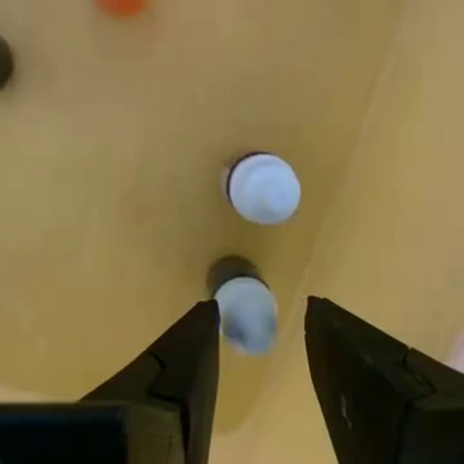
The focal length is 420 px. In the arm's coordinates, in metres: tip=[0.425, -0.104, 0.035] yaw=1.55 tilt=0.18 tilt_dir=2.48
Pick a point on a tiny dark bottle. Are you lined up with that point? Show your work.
Tiny dark bottle: pixel (242, 308)
Going straight down, the gripper lands at: (258, 309)
Offset right in the image ≈ -0.004 m
Offset up in the image ≈ 0.001 m
Image right, in the arm's axes = (cos(yaw), sin(yaw)) = (cos(1.55), sin(1.55)) = (0.021, 1.000)
Image up, in the arm's axes = (-sin(yaw), cos(yaw)) = (-1.000, 0.021)
Move = offset right × image right + offset up × image up = -0.004 × (0.021, 1.000) + 0.001 × (-1.000, 0.021) = (-0.001, -0.004) m
Target = tip + move = (0.425, -0.104) + (-0.001, -0.004) = (0.424, -0.108) m
Distance to move = √((-0.001)² + (-0.004)²) = 0.004 m
Lined up (within 0.02 m)? 0.004 < 0.02, so yes
